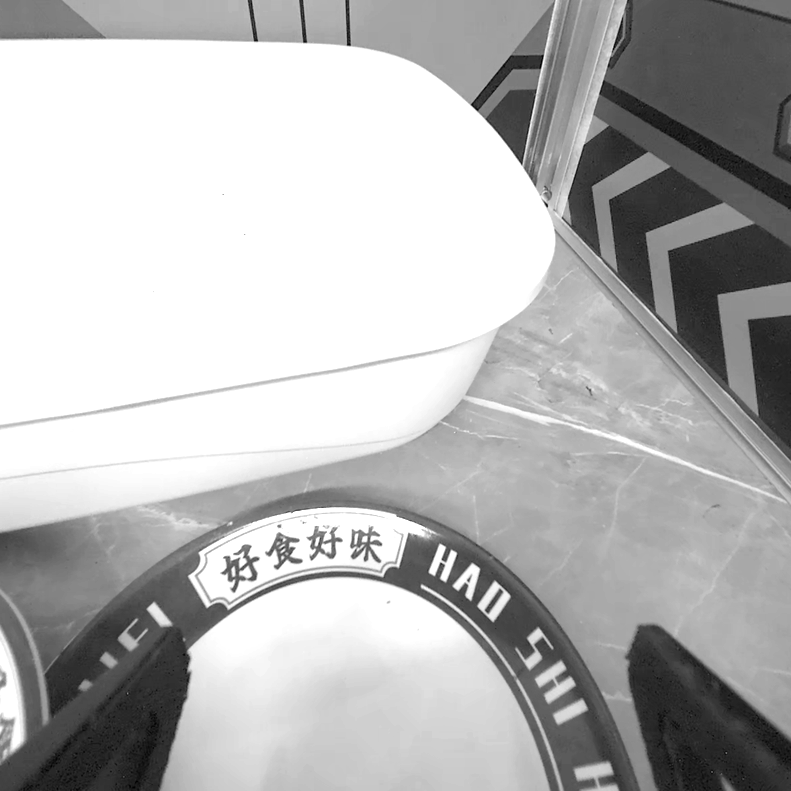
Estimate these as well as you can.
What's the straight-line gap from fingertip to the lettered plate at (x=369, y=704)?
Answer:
7.6 centimeters
